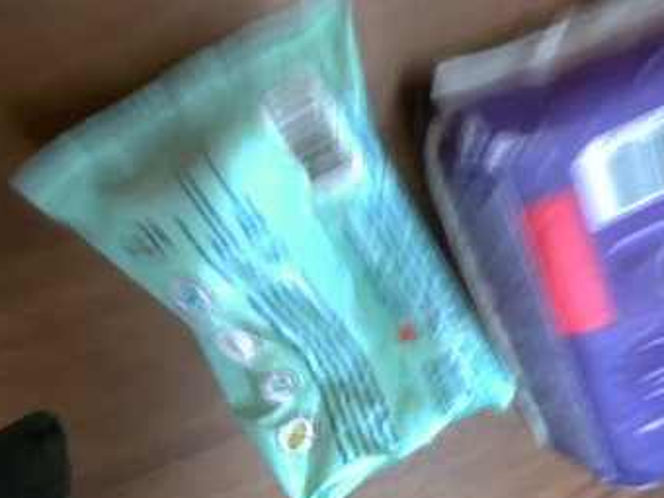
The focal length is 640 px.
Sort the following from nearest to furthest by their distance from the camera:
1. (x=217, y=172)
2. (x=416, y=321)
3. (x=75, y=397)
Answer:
(x=217, y=172)
(x=416, y=321)
(x=75, y=397)

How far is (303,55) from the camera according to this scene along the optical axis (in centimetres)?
14.9

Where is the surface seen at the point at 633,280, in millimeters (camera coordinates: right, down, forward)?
(69, 7, 141)

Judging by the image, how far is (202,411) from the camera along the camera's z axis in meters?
0.20

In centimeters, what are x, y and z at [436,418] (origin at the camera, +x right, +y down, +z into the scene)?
(2.9, 4.7, 17.6)

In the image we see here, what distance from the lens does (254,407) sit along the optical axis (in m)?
0.18

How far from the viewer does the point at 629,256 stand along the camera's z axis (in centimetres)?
13.9

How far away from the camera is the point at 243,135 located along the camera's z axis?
0.15m

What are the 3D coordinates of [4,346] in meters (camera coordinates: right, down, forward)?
(-0.092, 0.027, 0.186)

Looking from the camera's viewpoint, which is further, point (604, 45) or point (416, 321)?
point (416, 321)

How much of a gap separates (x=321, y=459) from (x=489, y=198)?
0.294ft

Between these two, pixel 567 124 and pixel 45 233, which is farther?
pixel 45 233

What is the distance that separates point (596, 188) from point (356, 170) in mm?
54

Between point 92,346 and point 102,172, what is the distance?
63 millimetres

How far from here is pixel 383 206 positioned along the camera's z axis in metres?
0.15

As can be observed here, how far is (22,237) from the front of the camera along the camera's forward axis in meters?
0.17

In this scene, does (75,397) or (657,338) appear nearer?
(657,338)

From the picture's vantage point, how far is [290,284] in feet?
0.52

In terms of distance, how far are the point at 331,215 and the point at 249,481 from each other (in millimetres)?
113

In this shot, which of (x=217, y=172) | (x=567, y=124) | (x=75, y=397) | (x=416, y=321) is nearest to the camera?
(x=567, y=124)

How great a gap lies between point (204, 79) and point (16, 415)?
0.12 metres

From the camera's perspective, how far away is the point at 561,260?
5.41 inches

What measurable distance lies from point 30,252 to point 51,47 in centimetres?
5.5
